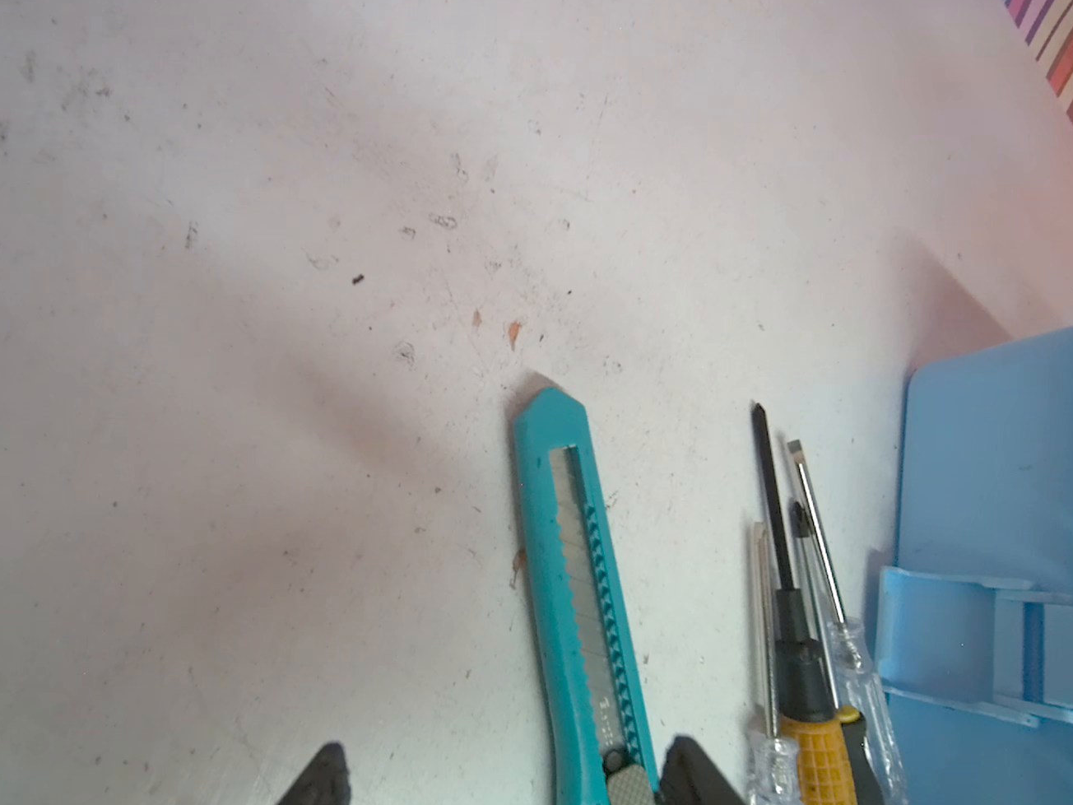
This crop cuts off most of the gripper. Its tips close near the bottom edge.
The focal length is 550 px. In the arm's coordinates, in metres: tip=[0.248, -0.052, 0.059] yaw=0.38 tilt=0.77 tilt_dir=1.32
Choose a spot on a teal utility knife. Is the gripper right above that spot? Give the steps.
Teal utility knife: pixel (589, 616)
Going straight down, the gripper lands at: (393, 704)
Gap right in the image ≈ 0.056 m
Gap up in the image ≈ 0.016 m
Image right, in the arm's axes = (cos(yaw), sin(yaw)) = (cos(0.38), sin(0.38)) = (0.929, 0.371)
Image up, in the arm's axes = (-sin(yaw), cos(yaw)) = (-0.371, 0.929)
Move = gap right · image right + gap up · image up = 0.056 · (0.929, 0.371) + 0.016 · (-0.371, 0.929) = (0.046, 0.036) m
Goal = tip + move = (0.248, -0.052) + (0.046, 0.036) = (0.294, -0.016) m
Distance to move = √(0.046² + 0.036²) = 0.058 m
Lined up (within 0.02 m)? 0.058 ≥ 0.02, so no
